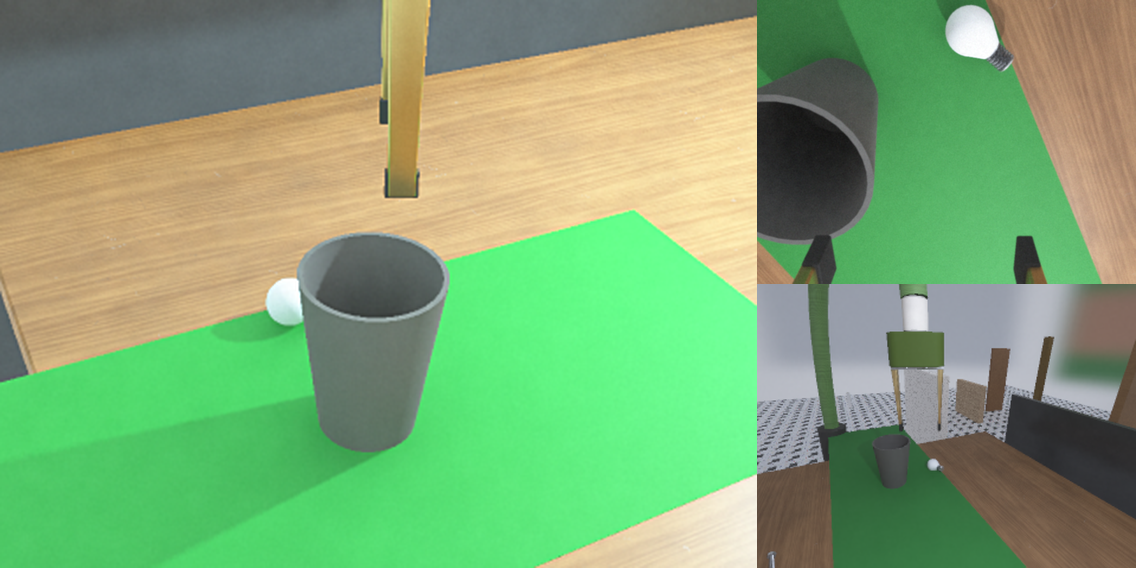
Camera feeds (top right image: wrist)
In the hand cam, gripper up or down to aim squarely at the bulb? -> Up.
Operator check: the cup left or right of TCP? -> Left.
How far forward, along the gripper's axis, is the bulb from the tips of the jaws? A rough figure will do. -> 0.11 meters.
